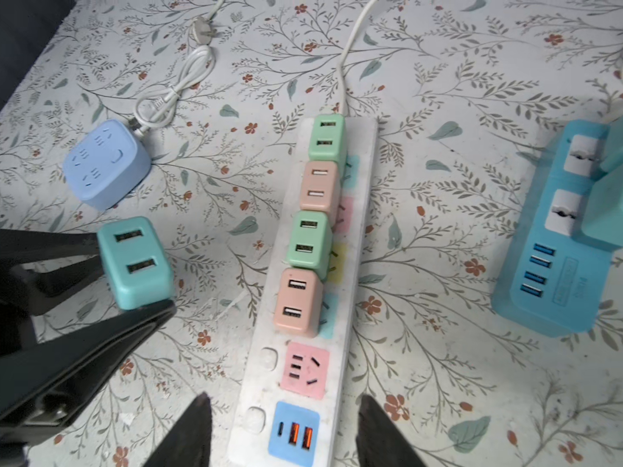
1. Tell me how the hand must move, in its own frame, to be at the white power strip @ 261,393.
left: 1.6 cm, down: 10.9 cm, forward: 9.0 cm
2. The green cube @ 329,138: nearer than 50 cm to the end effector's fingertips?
yes
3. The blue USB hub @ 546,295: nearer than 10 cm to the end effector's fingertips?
no
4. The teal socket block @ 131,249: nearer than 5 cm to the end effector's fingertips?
no
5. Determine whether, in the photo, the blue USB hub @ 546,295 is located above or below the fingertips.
above
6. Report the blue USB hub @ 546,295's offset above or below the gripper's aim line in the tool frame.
down: 2.9 cm
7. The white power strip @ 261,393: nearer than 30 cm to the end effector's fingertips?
yes
